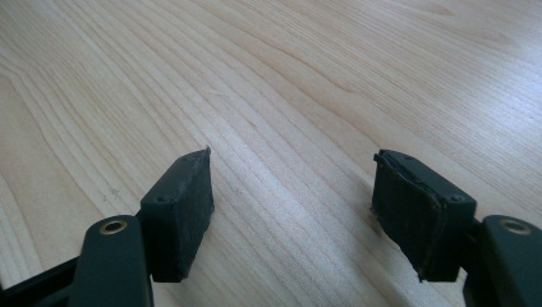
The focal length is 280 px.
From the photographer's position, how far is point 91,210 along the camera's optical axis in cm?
10.6

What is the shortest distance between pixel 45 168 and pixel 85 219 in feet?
0.106

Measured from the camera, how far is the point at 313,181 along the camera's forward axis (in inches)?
4.40

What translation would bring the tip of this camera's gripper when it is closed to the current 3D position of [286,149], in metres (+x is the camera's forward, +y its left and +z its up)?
(0.007, 0.002, 0.008)

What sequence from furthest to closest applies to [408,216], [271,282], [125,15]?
[125,15], [271,282], [408,216]

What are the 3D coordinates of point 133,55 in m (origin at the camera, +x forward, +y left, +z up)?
(0.149, 0.074, 0.053)

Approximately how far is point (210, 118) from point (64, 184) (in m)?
0.065

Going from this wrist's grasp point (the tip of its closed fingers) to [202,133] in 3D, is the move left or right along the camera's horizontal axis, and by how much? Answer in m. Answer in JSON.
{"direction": "left", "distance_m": 0.039}

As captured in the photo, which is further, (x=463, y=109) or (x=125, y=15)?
(x=125, y=15)

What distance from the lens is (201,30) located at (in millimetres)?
160

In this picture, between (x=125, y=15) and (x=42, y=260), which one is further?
(x=125, y=15)

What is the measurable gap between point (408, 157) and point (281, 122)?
0.192ft

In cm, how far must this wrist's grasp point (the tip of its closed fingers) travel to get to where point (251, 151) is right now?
2.0

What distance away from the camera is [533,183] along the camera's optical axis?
0.110 metres

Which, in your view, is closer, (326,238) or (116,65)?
(326,238)

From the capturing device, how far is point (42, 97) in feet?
0.441

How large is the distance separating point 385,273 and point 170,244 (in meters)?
0.072

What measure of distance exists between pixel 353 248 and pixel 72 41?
0.180m

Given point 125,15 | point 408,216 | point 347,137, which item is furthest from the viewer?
point 125,15

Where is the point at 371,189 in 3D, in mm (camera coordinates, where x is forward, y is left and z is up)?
(110, -40, -15)

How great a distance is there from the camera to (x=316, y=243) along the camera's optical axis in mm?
99

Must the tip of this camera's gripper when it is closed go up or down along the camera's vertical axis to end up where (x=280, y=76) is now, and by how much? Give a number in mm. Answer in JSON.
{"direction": "up", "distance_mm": 46}

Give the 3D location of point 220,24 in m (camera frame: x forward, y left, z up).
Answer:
(0.162, 0.029, 0.075)

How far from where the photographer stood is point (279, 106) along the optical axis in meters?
0.131

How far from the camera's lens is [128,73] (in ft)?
0.468

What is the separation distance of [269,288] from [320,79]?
0.098 m

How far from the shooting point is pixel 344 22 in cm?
16.3
